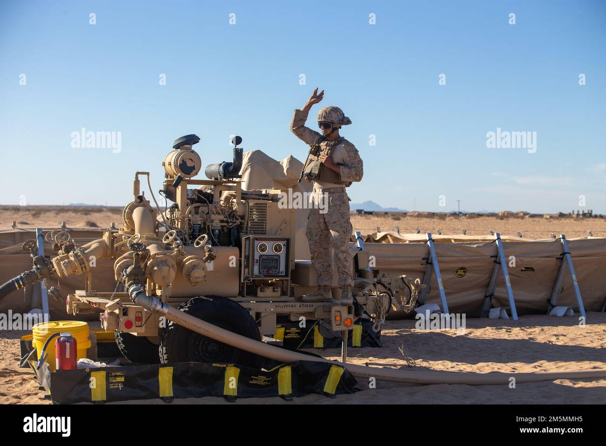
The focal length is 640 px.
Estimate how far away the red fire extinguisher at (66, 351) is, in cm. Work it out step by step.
Opposite edges: (65, 332), (66, 370)
Physical size ~ 36.1 cm
Size in the image = sqrt((66 - 65)**2 + (370 - 332)**2) = 38 px
Depth = focal length * physical size / size in the image = 640 * 36.1 / 38 = 608.0 cm
